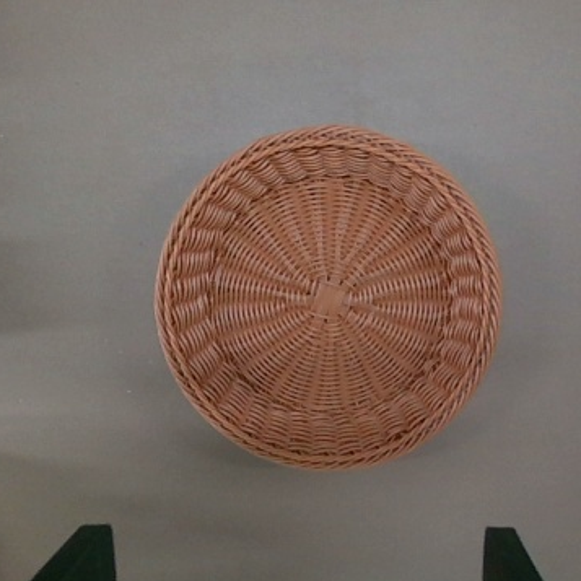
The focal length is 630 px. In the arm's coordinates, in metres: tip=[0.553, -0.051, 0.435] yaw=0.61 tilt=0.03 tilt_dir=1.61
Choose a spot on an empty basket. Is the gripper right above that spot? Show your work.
Empty basket: at (327, 298)
Spot straight below the gripper: (327, 327)
Offset right in the image ≈ 0.000 m
Offset up in the image ≈ 0.027 m
Image right, in the arm's axes = (cos(yaw), sin(yaw)) = (cos(0.61), sin(0.61)) = (0.820, 0.573)
Image up, in the arm's axes = (-sin(yaw), cos(yaw)) = (-0.573, 0.820)
Move = offset right * image right + offset up * image up = 0.000 * (0.820, 0.573) + 0.027 * (-0.573, 0.820) = (-0.015, 0.022) m
New position = tip + move = (0.553, -0.051) + (-0.015, 0.022) = (0.538, -0.029) m
Length of the move = sqrt((-0.015)^2 + 0.022^2) = 0.027 m
Lined up (within 0.02 m)? 0.027 >= 0.02, so no
